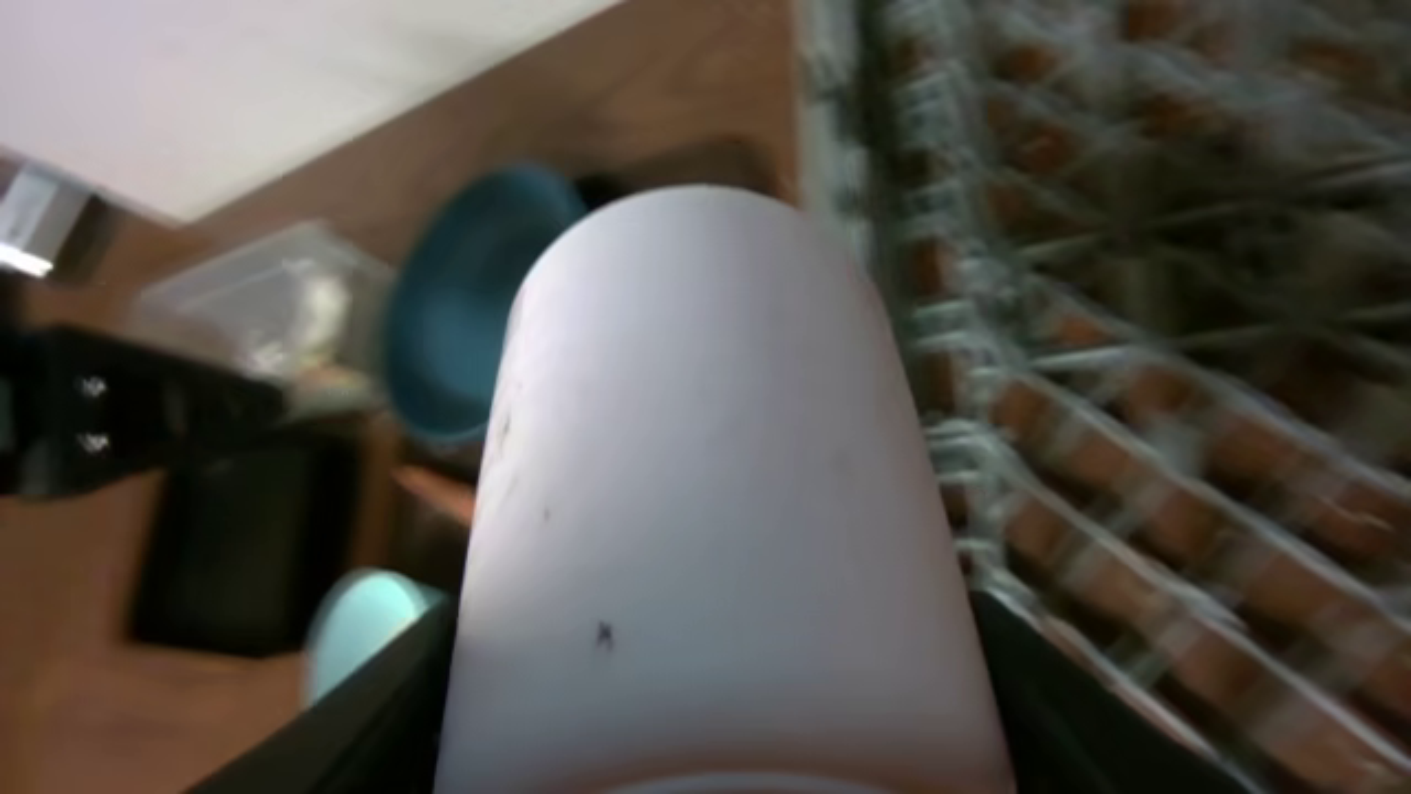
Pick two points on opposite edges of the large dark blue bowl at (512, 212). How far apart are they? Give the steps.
True size ≈ 20.0 cm
Edge pixels: (408, 426), (529, 166)
Size in the image = sqrt((529 - 408)^2 + (426 - 166)^2) = 287 px
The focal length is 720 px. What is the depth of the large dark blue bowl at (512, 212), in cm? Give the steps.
Depth = focal length * true size / size in the image = 720 * 20.0 / 287 = 50.2 cm
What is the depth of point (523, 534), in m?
0.080
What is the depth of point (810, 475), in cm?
7.9
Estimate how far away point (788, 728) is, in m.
0.062
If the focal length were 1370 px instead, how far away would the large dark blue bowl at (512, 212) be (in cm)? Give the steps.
Depth = focal length * true size / size in the image = 1370 * 20.0 / 287 = 95.5 cm
